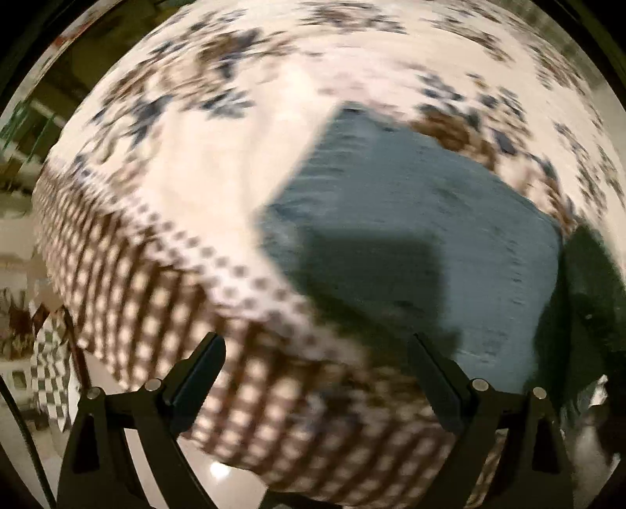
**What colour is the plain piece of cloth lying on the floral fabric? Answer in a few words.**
Greyish blue

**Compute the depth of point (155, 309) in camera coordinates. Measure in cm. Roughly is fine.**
20 centimeters

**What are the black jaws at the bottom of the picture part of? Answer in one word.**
Gripper

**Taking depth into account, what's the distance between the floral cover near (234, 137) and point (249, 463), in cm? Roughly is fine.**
35 centimeters

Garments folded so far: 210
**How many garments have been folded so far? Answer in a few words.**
210 garments

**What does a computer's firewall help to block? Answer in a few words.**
Unauthorised network traffic

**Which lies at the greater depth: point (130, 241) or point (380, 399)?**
Point (130, 241)

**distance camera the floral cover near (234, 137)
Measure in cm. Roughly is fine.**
23 centimeters

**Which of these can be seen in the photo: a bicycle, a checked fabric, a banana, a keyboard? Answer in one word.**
Fabric

